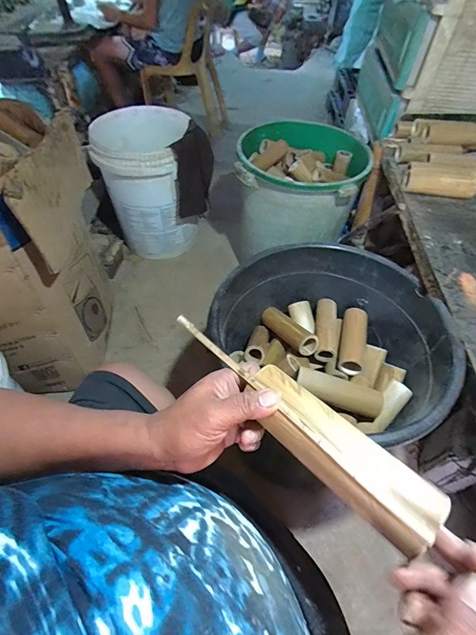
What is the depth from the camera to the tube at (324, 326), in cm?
86.6
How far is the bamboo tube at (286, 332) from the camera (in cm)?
86.0
